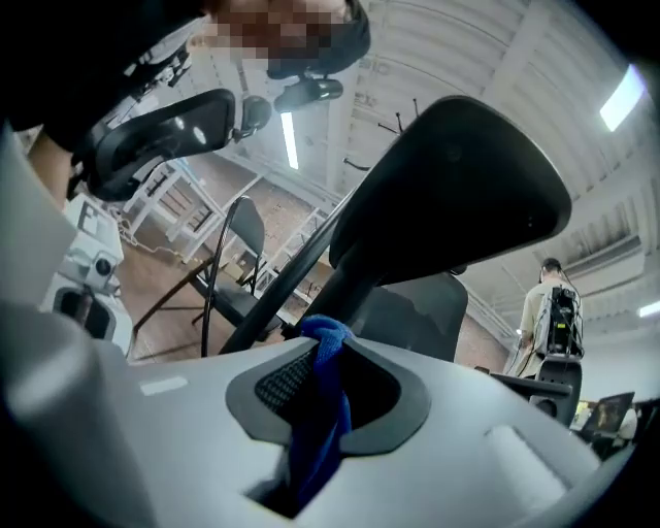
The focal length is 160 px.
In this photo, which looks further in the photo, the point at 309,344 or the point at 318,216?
the point at 318,216

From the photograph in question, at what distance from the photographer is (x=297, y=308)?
7.915ft

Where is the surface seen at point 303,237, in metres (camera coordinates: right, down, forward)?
(-0.481, -0.420, 2.560)

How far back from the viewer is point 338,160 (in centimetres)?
233.1

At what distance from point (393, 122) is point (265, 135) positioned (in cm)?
255.2

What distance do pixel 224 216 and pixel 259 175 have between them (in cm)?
223.0

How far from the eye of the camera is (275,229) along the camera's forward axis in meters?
2.896

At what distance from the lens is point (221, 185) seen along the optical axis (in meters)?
2.871

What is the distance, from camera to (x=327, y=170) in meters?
2.506

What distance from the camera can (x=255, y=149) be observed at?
304.5 cm

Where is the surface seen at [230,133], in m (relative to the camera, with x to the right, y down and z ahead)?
(-0.503, -0.639, 0.554)

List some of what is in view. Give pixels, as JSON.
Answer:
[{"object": "cloth", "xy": [322, 417]}]

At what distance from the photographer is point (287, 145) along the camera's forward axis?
2.216 m

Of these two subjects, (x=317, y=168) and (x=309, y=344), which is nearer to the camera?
(x=309, y=344)

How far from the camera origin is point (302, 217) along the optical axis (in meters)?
3.070

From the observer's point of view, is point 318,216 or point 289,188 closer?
point 318,216

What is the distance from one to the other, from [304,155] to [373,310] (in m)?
3.125

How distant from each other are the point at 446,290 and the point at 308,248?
1.723 ft
